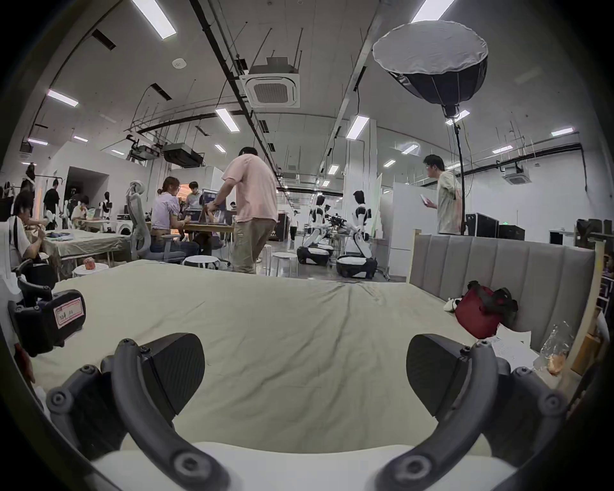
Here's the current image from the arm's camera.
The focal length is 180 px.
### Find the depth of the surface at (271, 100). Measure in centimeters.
272.4

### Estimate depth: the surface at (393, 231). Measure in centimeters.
298.3

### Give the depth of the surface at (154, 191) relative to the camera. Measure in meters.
5.134

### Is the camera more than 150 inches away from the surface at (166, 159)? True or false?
true

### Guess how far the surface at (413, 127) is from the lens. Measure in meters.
4.781

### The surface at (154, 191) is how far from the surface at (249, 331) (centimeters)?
765.3

